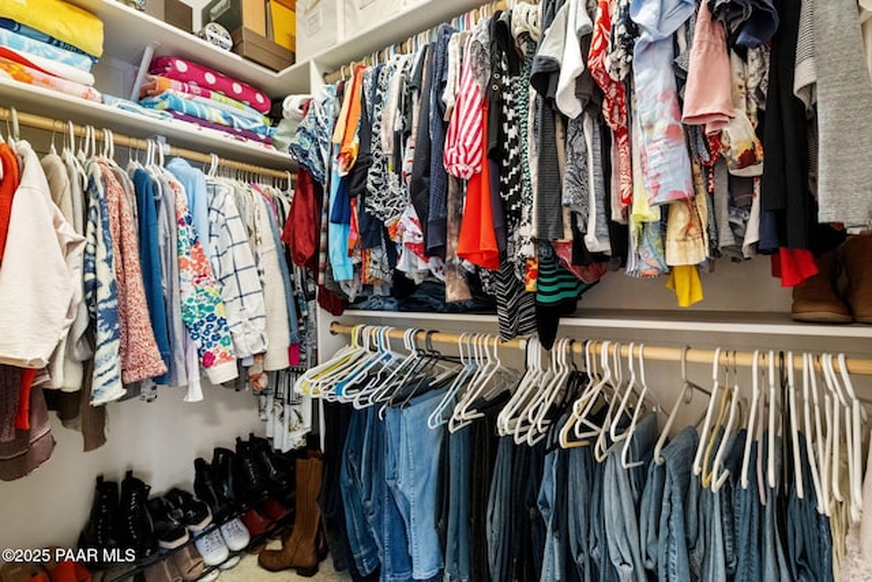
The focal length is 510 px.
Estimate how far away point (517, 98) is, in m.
1.002
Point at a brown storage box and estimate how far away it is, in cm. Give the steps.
Pixel: (260, 49)
Edges: (232, 36), (293, 63)
Apparent span = sqrt((293 - 232)**2 + (63 - 36)**2) = 67 px
Actual span ~ 20.5 cm
Distance = focal length * actual span / apparent span = 510 * 20.5 / 67 = 156.0 cm
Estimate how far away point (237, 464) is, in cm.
163.8
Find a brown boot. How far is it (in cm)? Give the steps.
Pixel: (303, 525)
Edges: (290, 567), (316, 458)
Apparent span = sqrt((316 - 290)**2 + (567 - 458)**2) = 112 px
Actual span ~ 33.3 cm
Distance = focal length * actual span / apparent span = 510 * 33.3 / 112 = 151.6 cm
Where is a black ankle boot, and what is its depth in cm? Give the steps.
Pixel: (135, 518)
Edges: (130, 470), (141, 559)
Apparent span = sqrt((141 - 130)**2 + (559 - 470)**2) = 90 px
Actual span ~ 24.2 cm
Distance = focal length * actual span / apparent span = 510 * 24.2 / 90 = 137.1 cm
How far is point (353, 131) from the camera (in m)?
1.236
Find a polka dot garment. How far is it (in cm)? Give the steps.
Pixel: (210, 81)
Edges: (153, 60), (269, 102)
Apparent span = sqrt((269 - 153)**2 + (102 - 60)**2) = 123 px
Actual span ~ 35.6 cm
Distance = focal length * actual span / apparent span = 510 * 35.6 / 123 = 147.6 cm
